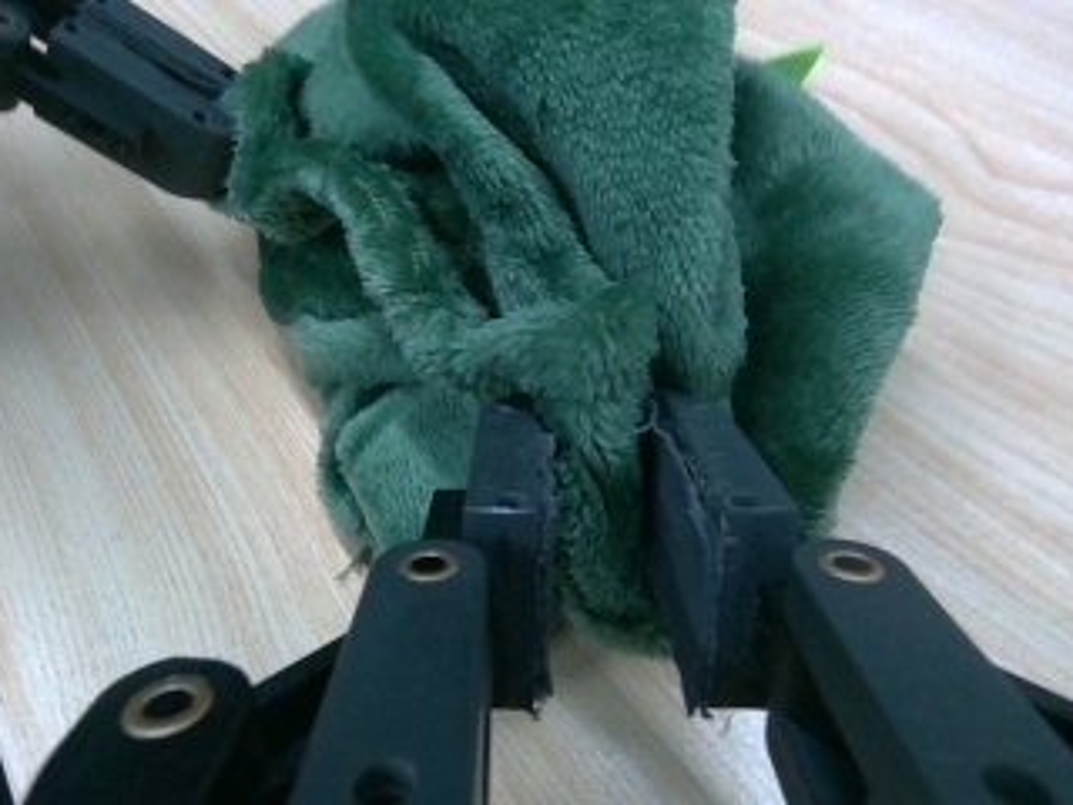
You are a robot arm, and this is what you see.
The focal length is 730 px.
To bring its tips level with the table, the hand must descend 0.038 m.
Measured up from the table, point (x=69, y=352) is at 0.000 m.
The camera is 0.137 m above the table.
